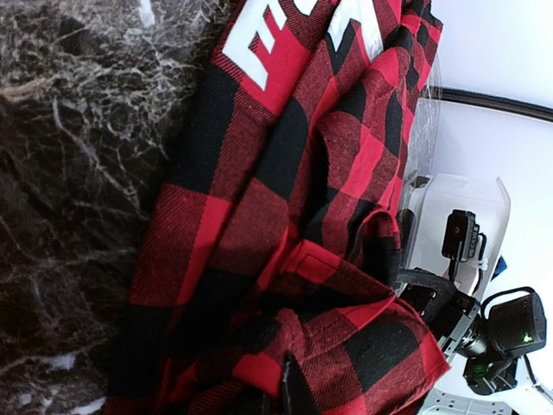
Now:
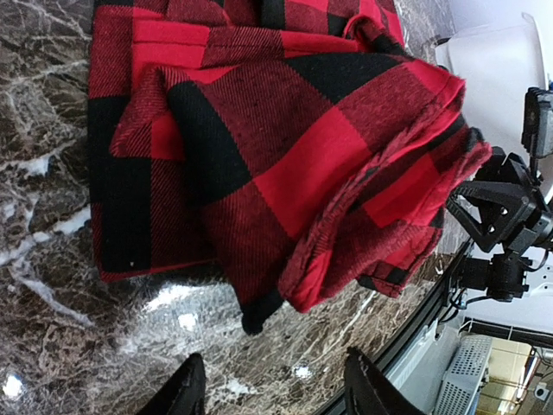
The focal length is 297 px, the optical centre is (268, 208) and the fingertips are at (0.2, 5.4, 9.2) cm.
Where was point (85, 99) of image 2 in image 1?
[125, 297]
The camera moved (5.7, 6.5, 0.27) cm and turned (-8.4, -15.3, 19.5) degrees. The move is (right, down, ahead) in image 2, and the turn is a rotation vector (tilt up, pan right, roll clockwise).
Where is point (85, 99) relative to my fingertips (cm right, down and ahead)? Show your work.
Match in image 1: (125, 297)
Lens distortion: too large to triangulate
Estimated depth ≈ 9.2 cm
Right of the camera ≈ -6.9 cm
Down from the camera ≈ -4.1 cm
From the fingertips = (right, down, depth) − fingertips = (-6.9, -4.1, 9.2) − (0.2, 5.4, 9.2) = (-7.1, -9.5, 0.0) cm
Would the fingertips close on that exact spot? no
